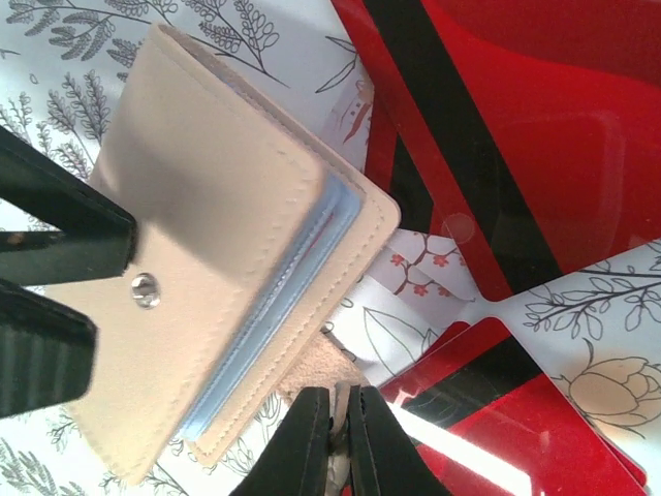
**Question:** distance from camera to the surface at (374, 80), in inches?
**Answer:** 4.1

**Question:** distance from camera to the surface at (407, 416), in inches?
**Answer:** 4.5

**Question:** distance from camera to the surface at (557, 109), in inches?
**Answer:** 3.5

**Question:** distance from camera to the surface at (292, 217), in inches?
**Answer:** 3.4

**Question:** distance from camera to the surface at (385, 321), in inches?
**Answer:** 4.5

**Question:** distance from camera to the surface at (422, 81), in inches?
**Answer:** 3.9

